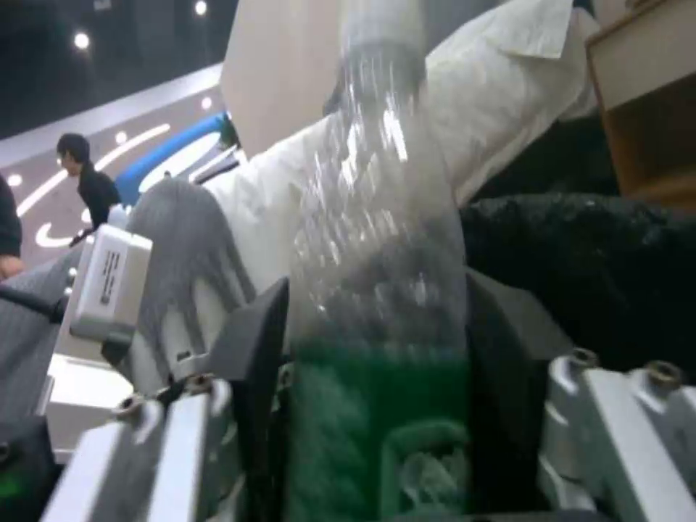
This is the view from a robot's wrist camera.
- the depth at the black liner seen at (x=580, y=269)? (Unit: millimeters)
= 215
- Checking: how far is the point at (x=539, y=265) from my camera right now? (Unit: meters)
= 0.230
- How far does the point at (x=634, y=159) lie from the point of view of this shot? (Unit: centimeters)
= 108.3
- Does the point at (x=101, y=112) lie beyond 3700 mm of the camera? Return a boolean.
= true
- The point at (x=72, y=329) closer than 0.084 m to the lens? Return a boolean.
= false
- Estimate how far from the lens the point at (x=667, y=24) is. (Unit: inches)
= 33.8
